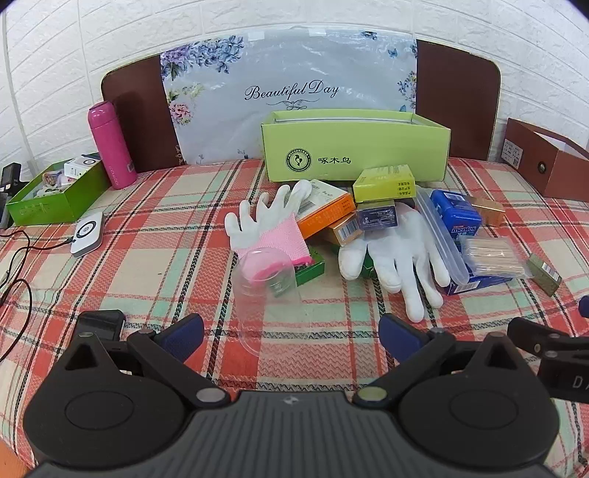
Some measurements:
Query: What's the camera depth reading for point x=187, y=97, in centimeters? Roughly is fine. Answer in a sentence.
Result: The depth is 44 cm.
Query: For this image, determine the depth of point x=183, y=42. Answer in centimeters. Roughly is fine. Tell me briefly.
Result: 38 cm or so.
Query: Okay, point x=383, y=293 versus point x=464, y=122: which one's closer to the camera? Tell me briefly.
Result: point x=383, y=293
Query: Which one is farther, camera-wise: point x=437, y=125 or point x=122, y=303? Answer in a sentence.
Result: That would be point x=437, y=125.
